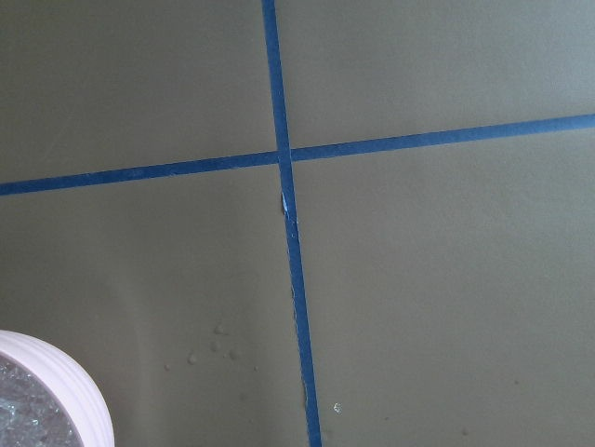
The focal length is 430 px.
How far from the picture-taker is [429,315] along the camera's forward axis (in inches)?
13.73

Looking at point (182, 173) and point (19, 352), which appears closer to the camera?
point (19, 352)

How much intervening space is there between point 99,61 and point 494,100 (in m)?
0.32

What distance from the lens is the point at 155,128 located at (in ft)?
1.15

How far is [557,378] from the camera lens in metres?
0.35

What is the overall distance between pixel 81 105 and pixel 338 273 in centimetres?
25.1

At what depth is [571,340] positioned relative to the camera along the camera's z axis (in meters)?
0.35

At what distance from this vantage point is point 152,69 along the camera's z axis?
349 millimetres

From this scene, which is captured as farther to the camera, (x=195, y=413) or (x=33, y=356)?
(x=195, y=413)

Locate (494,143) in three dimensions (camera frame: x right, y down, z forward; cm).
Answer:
(15.6, -6.3, 34.4)

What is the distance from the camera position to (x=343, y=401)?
352 millimetres

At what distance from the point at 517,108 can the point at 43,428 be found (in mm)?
435

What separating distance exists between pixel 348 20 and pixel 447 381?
301 mm

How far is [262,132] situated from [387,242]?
5.29 inches

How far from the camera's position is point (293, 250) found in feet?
1.15

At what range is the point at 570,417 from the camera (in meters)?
0.35

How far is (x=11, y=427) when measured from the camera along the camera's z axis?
1.014 ft

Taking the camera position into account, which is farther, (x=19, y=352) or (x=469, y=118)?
(x=469, y=118)

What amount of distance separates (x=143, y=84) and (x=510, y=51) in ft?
0.97

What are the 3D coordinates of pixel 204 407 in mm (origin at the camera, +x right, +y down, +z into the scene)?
(-78, 153, 356)

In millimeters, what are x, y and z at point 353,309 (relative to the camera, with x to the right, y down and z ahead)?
(45, 71, 350)
